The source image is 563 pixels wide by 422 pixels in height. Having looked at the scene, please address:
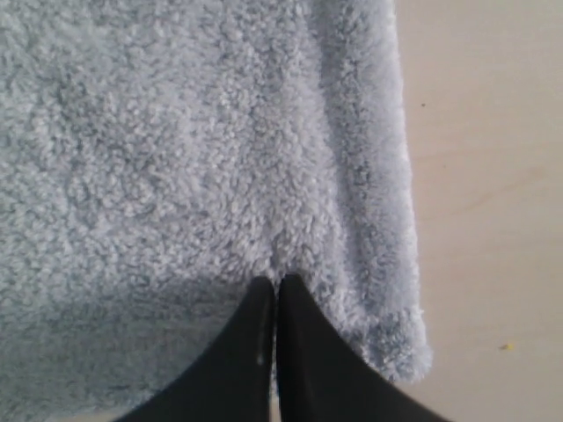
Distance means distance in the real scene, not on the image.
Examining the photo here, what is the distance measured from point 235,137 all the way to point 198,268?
0.045 metres

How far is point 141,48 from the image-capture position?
0.133 metres

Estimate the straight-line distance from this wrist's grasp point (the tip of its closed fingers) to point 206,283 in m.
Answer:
0.036

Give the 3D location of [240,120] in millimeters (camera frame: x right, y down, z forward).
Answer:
(-12, -23, 137)

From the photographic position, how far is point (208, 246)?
144 millimetres

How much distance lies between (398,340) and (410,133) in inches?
2.77

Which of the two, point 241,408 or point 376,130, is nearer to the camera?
point 241,408

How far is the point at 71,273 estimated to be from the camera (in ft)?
0.472

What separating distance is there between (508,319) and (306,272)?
7.5cm

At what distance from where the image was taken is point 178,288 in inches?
5.75

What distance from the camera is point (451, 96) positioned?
0.143 meters

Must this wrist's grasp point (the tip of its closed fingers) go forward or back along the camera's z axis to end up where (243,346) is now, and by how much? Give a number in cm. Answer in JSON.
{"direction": "back", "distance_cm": 4.0}

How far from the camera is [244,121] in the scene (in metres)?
0.137

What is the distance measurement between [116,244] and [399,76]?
0.106 metres

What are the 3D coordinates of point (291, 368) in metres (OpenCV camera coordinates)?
(0.002, 0.035, 0.086)

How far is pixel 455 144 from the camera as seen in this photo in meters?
0.145

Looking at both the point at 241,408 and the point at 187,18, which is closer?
the point at 241,408

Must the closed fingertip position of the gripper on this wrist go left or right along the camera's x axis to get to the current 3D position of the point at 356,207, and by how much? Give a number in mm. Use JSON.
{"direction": "right", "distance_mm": 26}

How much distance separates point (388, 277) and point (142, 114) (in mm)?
95

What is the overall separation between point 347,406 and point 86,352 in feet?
0.385

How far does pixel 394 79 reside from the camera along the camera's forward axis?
0.442 feet

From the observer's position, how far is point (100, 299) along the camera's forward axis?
146 millimetres

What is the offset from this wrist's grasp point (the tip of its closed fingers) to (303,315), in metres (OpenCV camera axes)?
(0.006, -0.006, -0.027)

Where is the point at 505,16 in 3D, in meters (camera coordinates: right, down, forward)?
(0.072, -0.057, 0.140)
